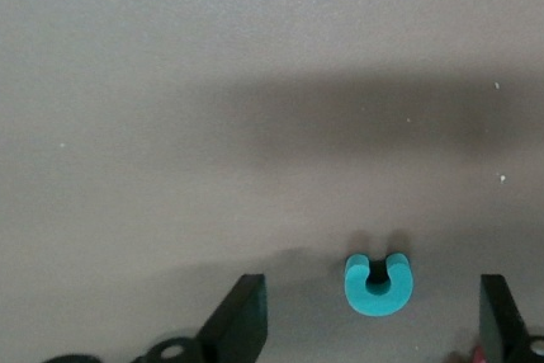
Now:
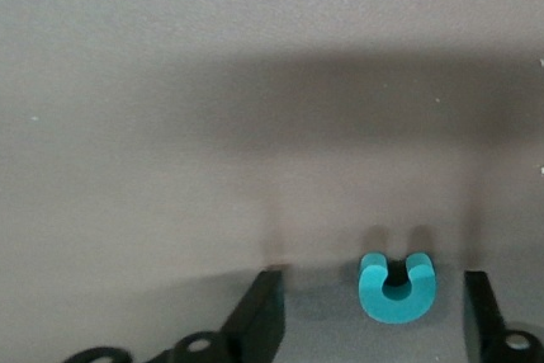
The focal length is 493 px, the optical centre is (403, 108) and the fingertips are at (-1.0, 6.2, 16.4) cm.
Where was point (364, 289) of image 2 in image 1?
[350, 286]
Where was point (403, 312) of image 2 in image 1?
[385, 306]
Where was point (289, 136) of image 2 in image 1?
[282, 154]
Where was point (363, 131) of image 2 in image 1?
[345, 148]
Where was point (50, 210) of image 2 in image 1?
[73, 223]
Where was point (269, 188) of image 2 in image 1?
[265, 200]
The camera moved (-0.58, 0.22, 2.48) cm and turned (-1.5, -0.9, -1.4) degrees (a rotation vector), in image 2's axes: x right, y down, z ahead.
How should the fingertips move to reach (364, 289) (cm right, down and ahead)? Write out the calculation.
In image 1: (350, 286)
Lens distortion: small
Corrected for the turn = (350, 286) rotated by (1.5, 0.9, 1.4) degrees = (354, 270)
Disparity in y = 270 − 289 = -19 px
Pixels from centre = 270 − 108 = 162 px
Depth = (focal length × move down − pixels from centre × move ahead) ÷ disparity = (493 × 0.22 − 162 × 2.48) ÷ (-19) = (108.46 − 401.76) ÷ (-19) = -293.3 ÷ (-19) = 15.4 cm
Right of the camera = (x − centre x) × depth ÷ focal length = (364 − 403) × 15.4 ÷ 493 = -1.2 cm
Down from the camera = (y − centre y) × depth ÷ focal length = (289 − 108) × 15.4 ÷ 493 = 5.7 cm
From the fingertips = (right, down, depth) − fingertips = (-1.2, 5.7, 15.4) − (-1.0, 6.2, 16.4) = (-0.2, -0.5, -1.0) cm
Between the fingers? yes
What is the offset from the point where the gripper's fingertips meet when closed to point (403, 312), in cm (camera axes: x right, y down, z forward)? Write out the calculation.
In image 1: (385, 306)
Lens distortion: small
Corrected for the turn = (385, 306) rotated by (1.5, 0.9, 1.4) degrees = (388, 291)
Disparity in y = 291 − 312 = -21 px
Pixels from centre = 291 − 108 = 183 px
Depth = (focal length × move down − pixels from centre × move ahead) ÷ disparity = (493 × 0.22 − 183 × 2.48) ÷ (-21) = (108.46 − 453.84) ÷ (-21) = -345.38 ÷ (-21) = 16.4 cm
Right of the camera = (x − centre x) × depth ÷ focal length = (403 − 403) × 16.4 ÷ 493 = 0.0 cm
Down from the camera = (y − centre y) × depth ÷ focal length = (312 − 108) × 16.4 ÷ 493 = 6.8 cm
From the fingertips = (right, down, depth) − fingertips = (0.0, 6.8, 16.4) − (-1.0, 6.2, 16.4) = (1.0, 0.6, 0.0) cm
Between the fingers? yes
